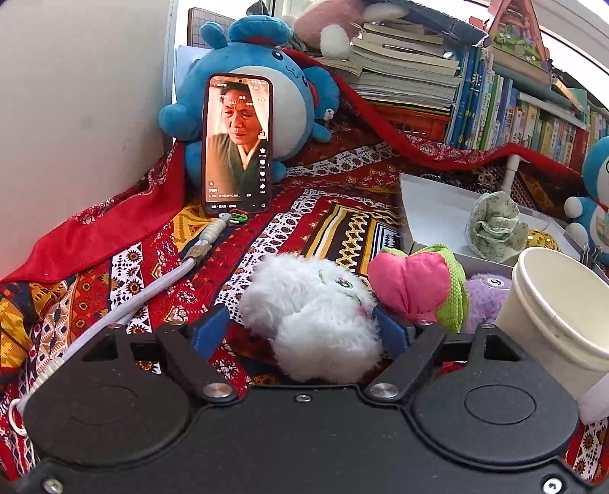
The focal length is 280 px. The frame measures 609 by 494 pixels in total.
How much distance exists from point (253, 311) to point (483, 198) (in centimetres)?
27.5

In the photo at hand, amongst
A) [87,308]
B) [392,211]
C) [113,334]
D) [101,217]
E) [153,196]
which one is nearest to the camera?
[113,334]

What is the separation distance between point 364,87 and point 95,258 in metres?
0.451

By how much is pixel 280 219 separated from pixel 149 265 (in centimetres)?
13.8

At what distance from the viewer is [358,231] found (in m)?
0.287

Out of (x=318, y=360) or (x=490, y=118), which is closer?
(x=318, y=360)

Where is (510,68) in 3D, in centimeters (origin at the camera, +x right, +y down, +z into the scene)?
(41.3, -33.9, 36.9)

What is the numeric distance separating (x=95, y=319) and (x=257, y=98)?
27.9 cm

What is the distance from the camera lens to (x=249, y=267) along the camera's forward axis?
22.9 centimetres

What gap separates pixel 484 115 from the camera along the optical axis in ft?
1.365

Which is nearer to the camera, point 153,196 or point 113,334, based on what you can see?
point 113,334

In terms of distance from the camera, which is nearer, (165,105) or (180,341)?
(180,341)

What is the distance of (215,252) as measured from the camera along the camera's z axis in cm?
23.6

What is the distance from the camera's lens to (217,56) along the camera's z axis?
0.966ft

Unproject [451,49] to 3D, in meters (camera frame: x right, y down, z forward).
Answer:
(0.273, -0.348, 0.379)

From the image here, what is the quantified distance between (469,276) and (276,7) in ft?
2.397

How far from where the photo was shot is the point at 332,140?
47.3 cm

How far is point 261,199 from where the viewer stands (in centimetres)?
31.8

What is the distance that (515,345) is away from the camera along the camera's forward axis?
72mm

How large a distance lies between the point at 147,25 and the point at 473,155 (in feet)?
1.794

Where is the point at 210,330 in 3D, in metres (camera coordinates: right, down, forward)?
(-0.039, 0.039, 0.113)

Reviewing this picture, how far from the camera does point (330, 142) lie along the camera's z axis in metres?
0.473

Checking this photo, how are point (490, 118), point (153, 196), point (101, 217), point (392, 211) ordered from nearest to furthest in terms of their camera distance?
point (101, 217), point (153, 196), point (392, 211), point (490, 118)
